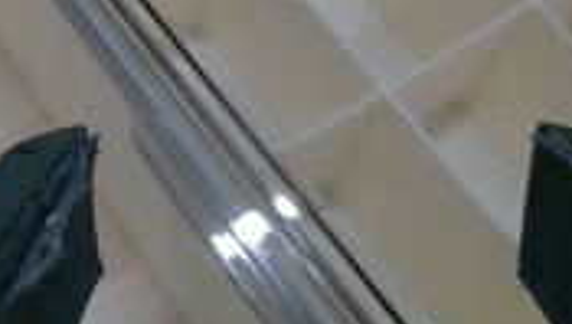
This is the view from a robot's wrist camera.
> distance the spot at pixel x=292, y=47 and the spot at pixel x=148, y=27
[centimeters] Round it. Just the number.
7
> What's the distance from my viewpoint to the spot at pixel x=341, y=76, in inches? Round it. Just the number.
7
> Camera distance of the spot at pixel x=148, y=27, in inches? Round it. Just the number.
4
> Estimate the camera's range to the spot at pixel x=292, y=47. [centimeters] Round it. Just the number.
18
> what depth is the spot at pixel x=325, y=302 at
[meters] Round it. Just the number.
0.10
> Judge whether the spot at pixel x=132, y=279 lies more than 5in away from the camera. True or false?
True
